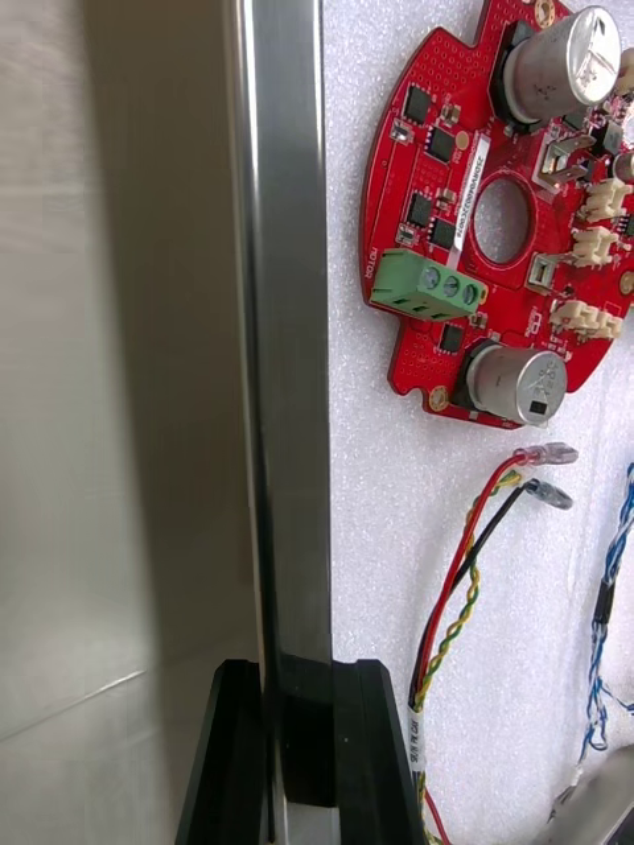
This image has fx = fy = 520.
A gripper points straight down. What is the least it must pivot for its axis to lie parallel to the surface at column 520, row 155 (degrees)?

79

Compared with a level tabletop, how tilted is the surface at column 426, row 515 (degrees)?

2

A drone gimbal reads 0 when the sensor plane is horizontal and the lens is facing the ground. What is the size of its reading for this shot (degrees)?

38

